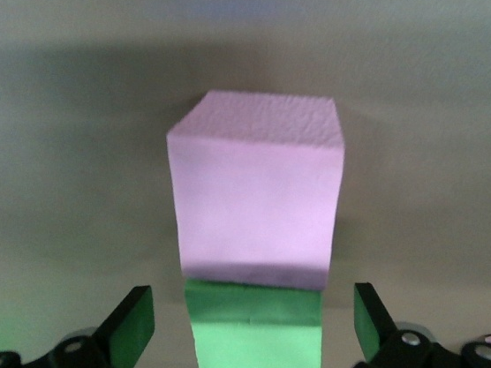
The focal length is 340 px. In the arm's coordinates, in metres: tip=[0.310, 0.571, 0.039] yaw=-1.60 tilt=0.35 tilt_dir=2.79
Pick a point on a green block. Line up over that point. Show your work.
Green block: at (254, 332)
Spot straight below the gripper: (255, 288)
Offset right in the image ≈ 0.003 m
Offset up in the image ≈ -0.004 m
Image right, in the arm's axes = (cos(yaw), sin(yaw)) = (cos(-1.60), sin(-1.60)) = (-0.029, -1.000)
Image up, in the arm's axes = (-sin(yaw), cos(yaw)) = (1.000, -0.029)
Move = offset right × image right + offset up × image up = 0.003 × (-0.029, -1.000) + (-0.004) × (1.000, -0.029) = (-0.004, -0.003) m
Target = tip + move = (0.310, 0.571) + (-0.004, -0.003) = (0.306, 0.568) m
Distance to move = √((-0.004)² + (-0.003)²) = 0.005 m
Lined up before moving (within 0.02 m)? 0.005 < 0.02, so yes
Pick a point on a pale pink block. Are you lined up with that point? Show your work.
Pale pink block: at (254, 190)
Spot straight below the gripper: (255, 288)
Offset right in the image ≈ 0.004 m
Offset up in the image ≈ 0.063 m
Image right, in the arm's axes = (cos(yaw), sin(yaw)) = (cos(-1.60), sin(-1.60)) = (-0.029, -1.000)
Image up, in the arm's axes = (-sin(yaw), cos(yaw)) = (1.000, -0.029)
Move = offset right × image right + offset up × image up = 0.004 × (-0.029, -1.000) + 0.063 × (1.000, -0.029) = (0.063, -0.006) m
Target = tip + move = (0.310, 0.571) + (0.063, -0.006) = (0.373, 0.565) m
Distance to move = √(0.063² + (-0.006)²) = 0.063 m
Lined up (within 0.02 m)? 0.063 ≥ 0.02, so no
